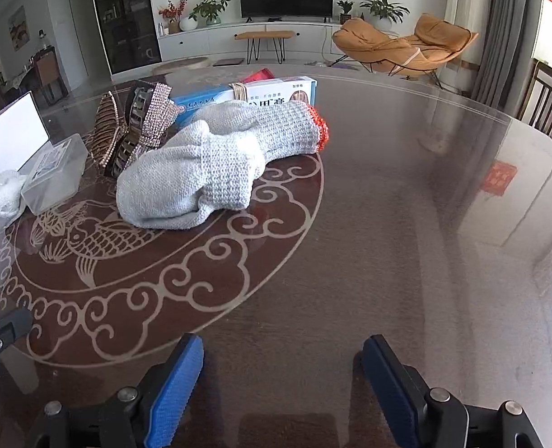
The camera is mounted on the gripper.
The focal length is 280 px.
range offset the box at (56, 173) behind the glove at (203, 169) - 4.9cm.
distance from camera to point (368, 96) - 34.3cm.
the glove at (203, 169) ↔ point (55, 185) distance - 16.8cm.
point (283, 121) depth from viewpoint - 19.9cm.
